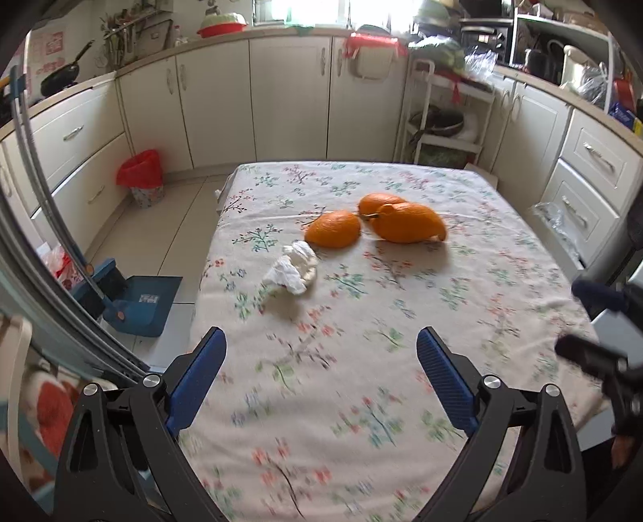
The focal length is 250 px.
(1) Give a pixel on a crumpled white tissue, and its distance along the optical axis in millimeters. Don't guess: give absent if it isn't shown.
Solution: [293, 269], 220 mm
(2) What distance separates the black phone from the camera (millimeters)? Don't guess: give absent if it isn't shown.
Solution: absent
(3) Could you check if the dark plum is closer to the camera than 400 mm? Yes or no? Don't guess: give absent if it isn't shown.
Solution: absent
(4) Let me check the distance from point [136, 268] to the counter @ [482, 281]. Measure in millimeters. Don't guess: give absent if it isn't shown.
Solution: In the real scene, point [136, 268] and the counter @ [482, 281] are separated by 1064 mm, point to point.
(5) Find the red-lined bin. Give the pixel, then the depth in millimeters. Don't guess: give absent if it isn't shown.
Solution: [140, 176], 917 mm
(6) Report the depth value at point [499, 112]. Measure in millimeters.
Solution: In this image, the depth of point [499, 112] is roughly 745 mm.
